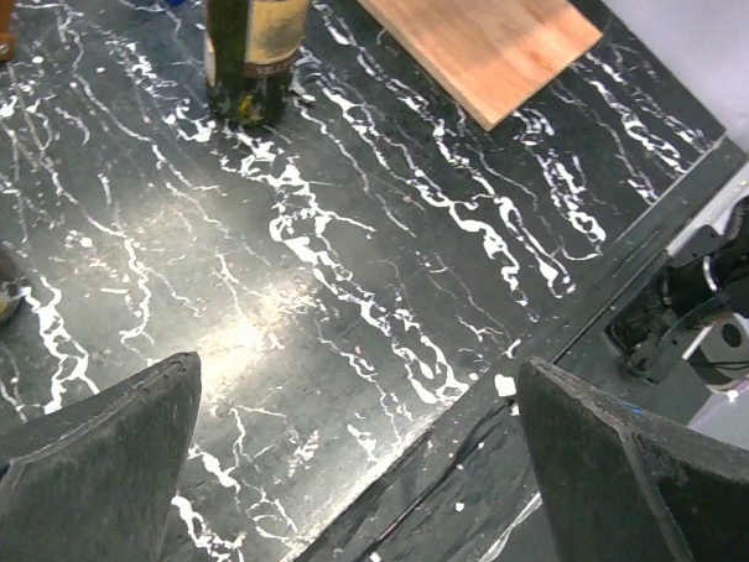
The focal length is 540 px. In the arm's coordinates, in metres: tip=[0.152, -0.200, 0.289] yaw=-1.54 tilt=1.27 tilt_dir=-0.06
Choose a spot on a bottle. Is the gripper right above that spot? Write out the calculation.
Bottle: pixel (253, 27)
Spot straight below the gripper: (256, 457)
Gap right in the image ≈ -0.037 m
Gap up in the image ≈ 0.274 m
Image right, in the arm's axes = (cos(yaw), sin(yaw)) = (cos(-1.54), sin(-1.54)) = (0.031, -1.000)
Image up, in the arm's axes = (-sin(yaw), cos(yaw)) = (1.000, 0.031)
Move = gap right · image right + gap up · image up = -0.037 · (0.031, -1.000) + 0.274 · (1.000, 0.031) = (0.273, 0.045) m
Goal = tip + move = (0.152, -0.200) + (0.273, 0.045) = (0.425, -0.155) m
Length of the move = √(0.273² + 0.045²) = 0.277 m
Lined up (within 0.02 m)? 0.277 ≥ 0.02, so no
